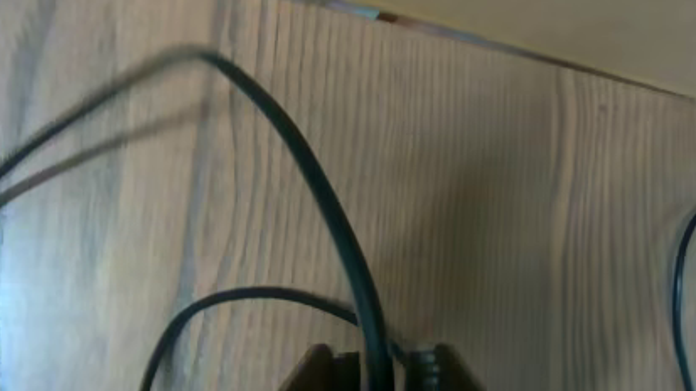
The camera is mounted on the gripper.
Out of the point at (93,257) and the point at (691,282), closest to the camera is the point at (93,257).
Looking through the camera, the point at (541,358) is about 11.3 inches away.
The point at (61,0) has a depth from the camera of 9.0 inches.
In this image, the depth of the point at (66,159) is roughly 8.8 inches.
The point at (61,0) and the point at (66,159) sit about 2.6 inches from each other.
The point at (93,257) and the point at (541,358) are 8.8 inches apart.
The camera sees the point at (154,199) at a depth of 9.2 inches.
